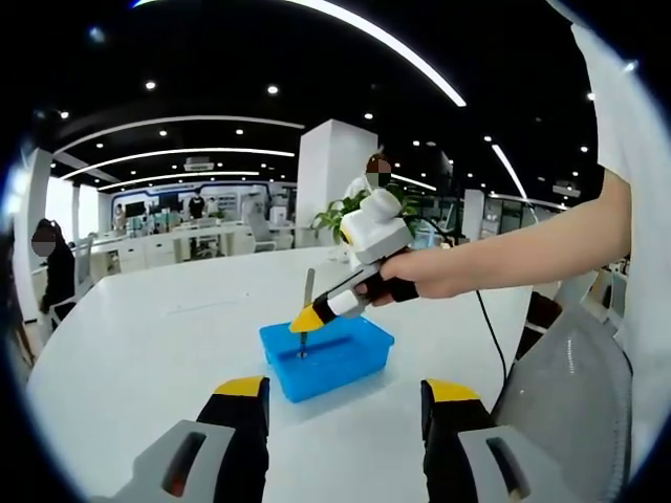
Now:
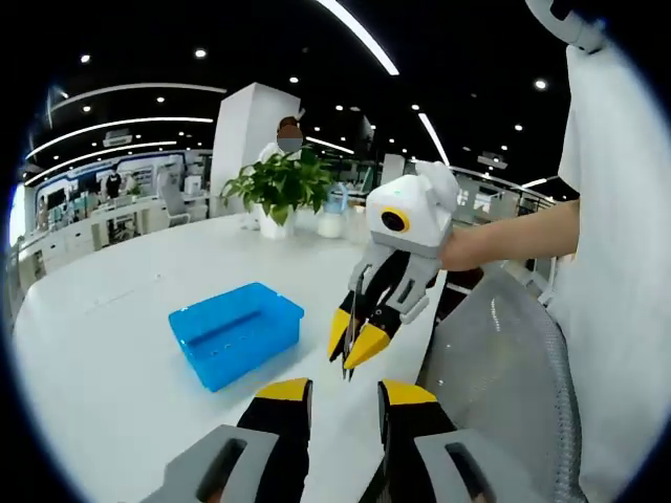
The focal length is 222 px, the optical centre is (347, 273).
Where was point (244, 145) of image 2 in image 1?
[327, 179]
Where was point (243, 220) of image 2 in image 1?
[332, 252]
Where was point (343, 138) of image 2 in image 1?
[423, 174]
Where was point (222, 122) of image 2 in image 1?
[304, 156]
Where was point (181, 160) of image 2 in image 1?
[265, 191]
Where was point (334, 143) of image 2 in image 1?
[416, 179]
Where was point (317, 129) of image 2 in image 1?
[397, 165]
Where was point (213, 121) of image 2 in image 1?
[294, 155]
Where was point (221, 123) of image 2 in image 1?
[303, 157]
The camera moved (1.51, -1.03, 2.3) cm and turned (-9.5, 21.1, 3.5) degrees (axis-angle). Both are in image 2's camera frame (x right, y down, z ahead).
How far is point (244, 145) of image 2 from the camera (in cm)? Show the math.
Same point in image 1: (327, 179)
Lens distortion: too large to triangulate
Depth by eye ≈ 234.2 cm
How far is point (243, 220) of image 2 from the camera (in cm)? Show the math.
Same point in image 1: (332, 252)
Lens distortion: too large to triangulate
Depth by eye ≈ 102.1 cm
